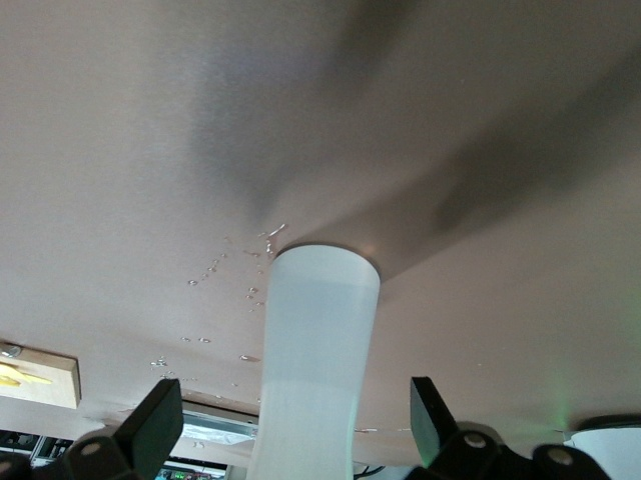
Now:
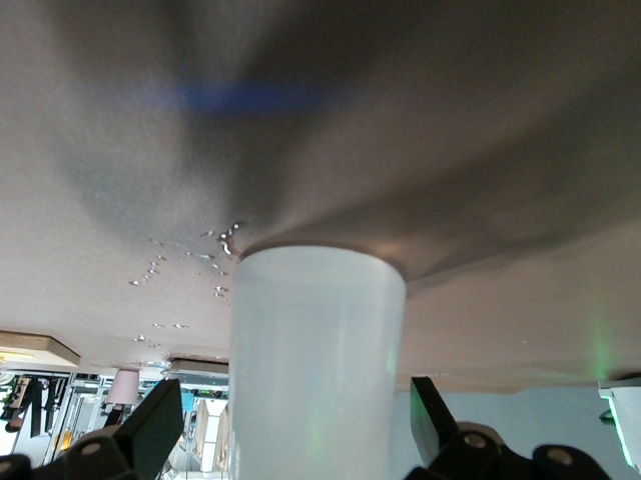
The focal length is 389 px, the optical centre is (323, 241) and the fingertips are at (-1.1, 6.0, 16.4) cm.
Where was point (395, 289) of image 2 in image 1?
[374, 288]
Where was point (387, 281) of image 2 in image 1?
[369, 280]
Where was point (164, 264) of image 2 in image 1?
[222, 261]
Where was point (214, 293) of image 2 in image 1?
[247, 295]
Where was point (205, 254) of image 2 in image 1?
[254, 252]
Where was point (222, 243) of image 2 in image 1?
[267, 242]
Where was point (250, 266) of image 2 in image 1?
[283, 263]
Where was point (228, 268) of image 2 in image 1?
[265, 266]
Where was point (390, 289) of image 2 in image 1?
[371, 288]
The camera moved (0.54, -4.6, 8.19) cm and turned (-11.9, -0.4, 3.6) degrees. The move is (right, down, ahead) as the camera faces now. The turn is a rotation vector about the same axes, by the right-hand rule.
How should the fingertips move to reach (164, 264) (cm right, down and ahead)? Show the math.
Match in image 1: (222, 261)
Lens distortion: small
Corrected for the turn = (222, 261) rotated by (11.9, 0.4, -3.6) degrees = (223, 186)
Shift in y = 186 - 264 = -78 px
Pixels from centre = 186 - 241 = -55 px
Depth = (focal length * move down - pixels from centre * move ahead) / shift = (389 * (-4.6) - (-55) * 8.19) / (-78) = (-1789.4 - (-450.45)) / (-78) = -1338.95 / (-78) = 17.2 cm
Right of the camera = (x - centre x) * depth / focal length = (164 - 323) * 17.2 / 389 = -7.0 cm
Down from the camera = (y - centre y) * depth / focal length = (264 - 241) * 17.2 / 389 = 1.0 cm
Offset = (right, down, depth) - fingertips = (-7.0, 1.0, 17.2) - (-1.1, 6.0, 16.4) = (-5.9, -5.0, 0.8) cm
Between the fingers? no
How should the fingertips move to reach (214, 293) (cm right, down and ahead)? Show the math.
Match in image 1: (247, 295)
Lens distortion: small
Corrected for the turn = (247, 295) rotated by (11.9, 0.4, -3.6) degrees = (251, 218)
Shift in y = 218 - 293 = -75 px
Pixels from centre = 218 - 241 = -23 px
Depth = (focal length * move down - pixels from centre * move ahead) / shift = (389 * (-4.6) - (-23) * 8.19) / (-75) = (-1789.4 - (-188.37)) / (-75) = -1601.03 / (-75) = 21.3 cm
Right of the camera = (x - centre x) * depth / focal length = (214 - 323) * 21.3 / 389 = -6.0 cm
Down from the camera = (y - centre y) * depth / focal length = (293 - 241) * 21.3 / 389 = 2.8 cm
Offset = (right, down, depth) - fingertips = (-6.0, 2.8, 21.3) - (-1.1, 6.0, 16.4) = (-4.9, -3.2, 4.9) cm
Between the fingers? no
